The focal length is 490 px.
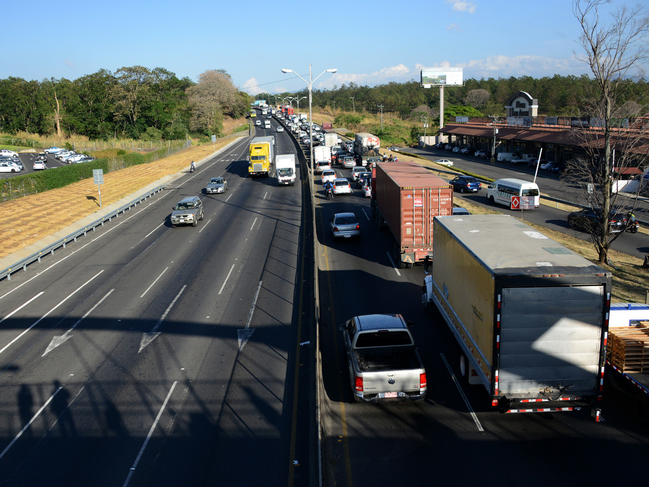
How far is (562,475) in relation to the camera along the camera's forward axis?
29.6 ft

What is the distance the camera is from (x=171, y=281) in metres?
21.7

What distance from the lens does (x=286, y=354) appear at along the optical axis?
14.6 m

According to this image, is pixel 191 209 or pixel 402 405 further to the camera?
pixel 191 209

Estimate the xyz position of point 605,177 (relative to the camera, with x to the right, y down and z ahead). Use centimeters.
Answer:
(1261, -295, 2235)

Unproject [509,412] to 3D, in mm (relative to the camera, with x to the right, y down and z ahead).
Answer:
(3877, 3550, 10383)

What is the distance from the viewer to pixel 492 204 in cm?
4018

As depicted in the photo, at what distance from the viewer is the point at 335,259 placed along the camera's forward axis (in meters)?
24.6

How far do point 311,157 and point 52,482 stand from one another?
3847cm

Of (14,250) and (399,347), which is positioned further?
(14,250)

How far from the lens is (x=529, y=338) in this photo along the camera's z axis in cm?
978

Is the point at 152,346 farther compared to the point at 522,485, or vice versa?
the point at 152,346

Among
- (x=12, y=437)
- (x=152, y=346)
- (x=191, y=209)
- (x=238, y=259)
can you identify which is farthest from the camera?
(x=191, y=209)

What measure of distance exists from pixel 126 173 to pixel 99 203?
1961 centimetres

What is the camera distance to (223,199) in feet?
141

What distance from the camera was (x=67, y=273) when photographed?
23.5m

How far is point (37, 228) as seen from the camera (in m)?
31.9

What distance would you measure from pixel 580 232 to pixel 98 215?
33.8m

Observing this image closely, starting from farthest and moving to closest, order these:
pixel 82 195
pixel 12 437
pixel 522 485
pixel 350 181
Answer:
pixel 350 181 → pixel 82 195 → pixel 12 437 → pixel 522 485

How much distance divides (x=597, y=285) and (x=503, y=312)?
1777 mm

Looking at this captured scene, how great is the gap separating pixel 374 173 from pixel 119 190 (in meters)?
26.2

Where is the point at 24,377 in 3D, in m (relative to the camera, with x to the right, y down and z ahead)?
(-8.43, 3.75, 13.60)

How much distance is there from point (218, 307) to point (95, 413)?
23.7 ft
